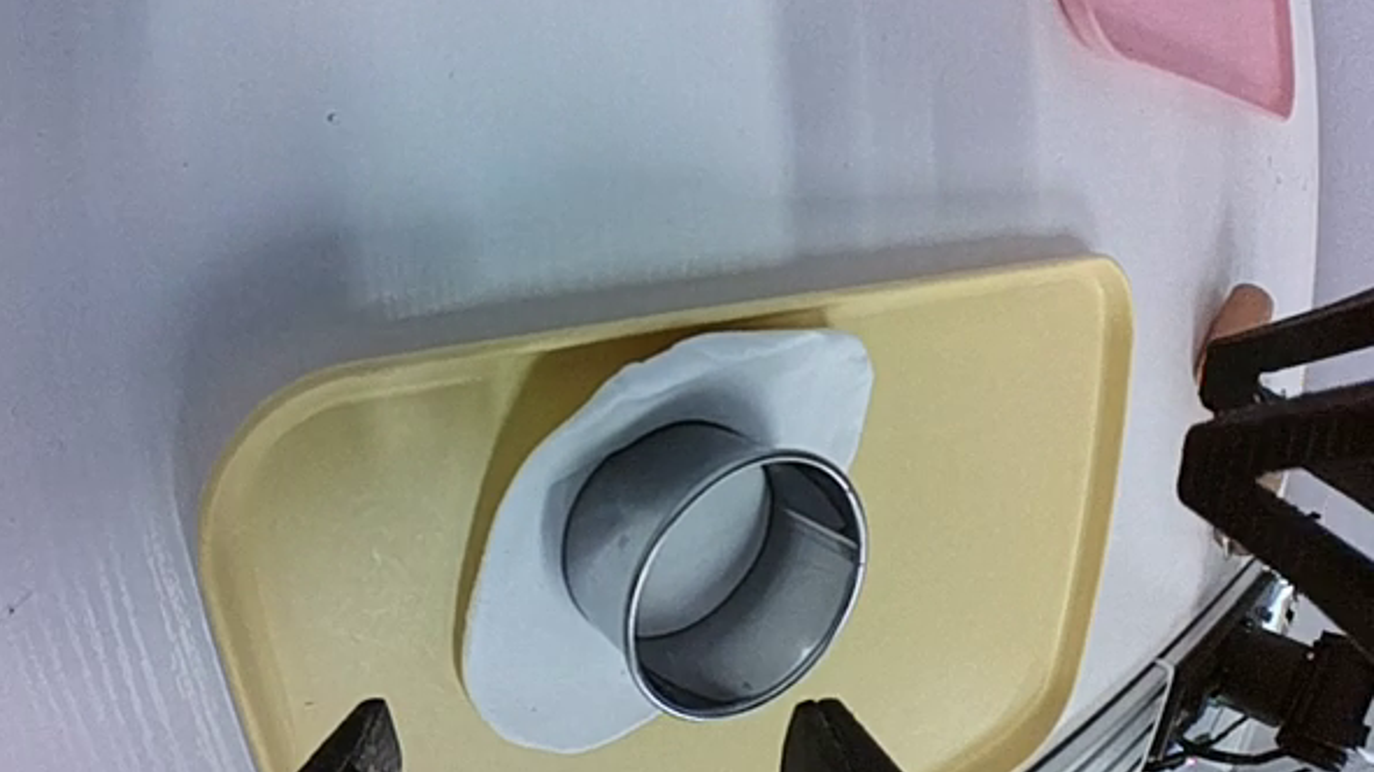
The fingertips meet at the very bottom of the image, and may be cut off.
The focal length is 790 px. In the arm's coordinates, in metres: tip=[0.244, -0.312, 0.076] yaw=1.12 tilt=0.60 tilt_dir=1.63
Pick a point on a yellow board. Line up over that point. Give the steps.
Yellow board: pixel (359, 487)
Going straight down, the gripper lands at: (432, 537)
Gap right in the picture ~ -0.014 m
Gap up in the picture ~ 0.013 m
Picture right, in the arm's axes = (cos(yaw), sin(yaw)) = (cos(1.12), sin(1.12)) = (0.436, 0.900)
Picture up, in the arm's axes = (-sin(yaw), cos(yaw)) = (-0.900, 0.436)
Move = gap right * picture right + gap up * picture up = -0.014 * (0.436, 0.900) + 0.013 * (-0.900, 0.436) = (-0.018, -0.007) m
Target = tip + move = (0.244, -0.312) + (-0.018, -0.007) = (0.226, -0.319) m
Distance to move = sqrt((-0.018)**2 + (-0.007)**2) = 0.019 m
Lined up before the move (within 0.02 m)? 0.019 < 0.02, so yes
